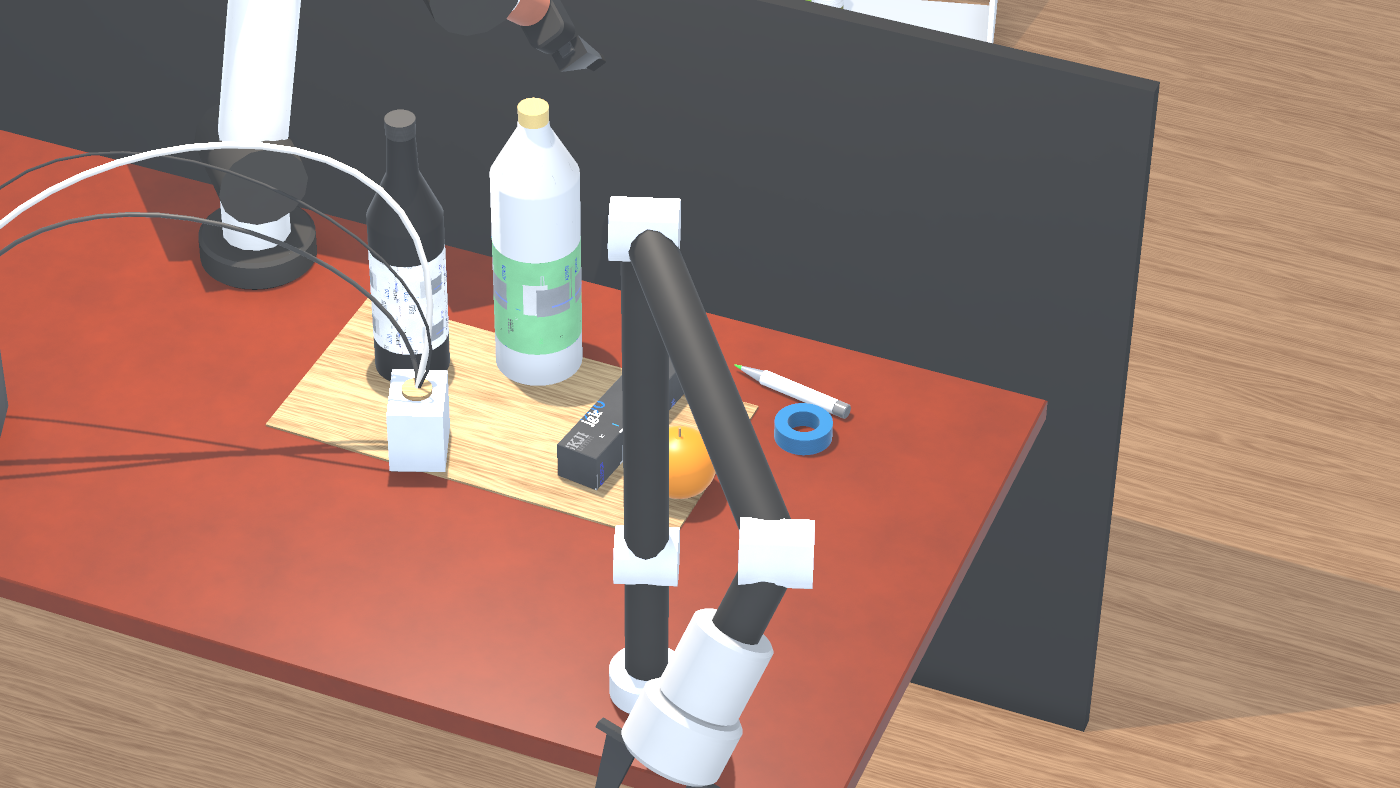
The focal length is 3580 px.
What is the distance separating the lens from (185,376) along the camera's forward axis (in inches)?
142.44

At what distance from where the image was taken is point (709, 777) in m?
2.73

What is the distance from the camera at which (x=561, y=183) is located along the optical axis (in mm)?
3467

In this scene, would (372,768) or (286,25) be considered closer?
(286,25)

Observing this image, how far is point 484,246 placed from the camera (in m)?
4.16

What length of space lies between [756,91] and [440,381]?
583 mm

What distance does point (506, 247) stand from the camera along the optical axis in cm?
350.9

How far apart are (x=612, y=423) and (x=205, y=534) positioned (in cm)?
40.8

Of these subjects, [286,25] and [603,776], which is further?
[286,25]

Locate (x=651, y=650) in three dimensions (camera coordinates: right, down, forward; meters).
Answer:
(-0.043, 0.230, 3.212)

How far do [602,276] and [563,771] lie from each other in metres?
0.59

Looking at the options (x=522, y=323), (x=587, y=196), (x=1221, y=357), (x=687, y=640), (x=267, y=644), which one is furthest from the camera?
(x=1221, y=357)

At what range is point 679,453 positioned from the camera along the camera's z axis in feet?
11.27

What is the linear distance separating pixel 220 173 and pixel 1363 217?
2.01m

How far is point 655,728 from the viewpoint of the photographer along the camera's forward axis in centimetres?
271.3

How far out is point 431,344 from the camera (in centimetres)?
344.3

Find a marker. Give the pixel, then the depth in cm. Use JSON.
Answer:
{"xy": [798, 391], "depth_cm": 358.9}

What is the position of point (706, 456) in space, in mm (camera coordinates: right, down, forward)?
(6, 60, 3444)
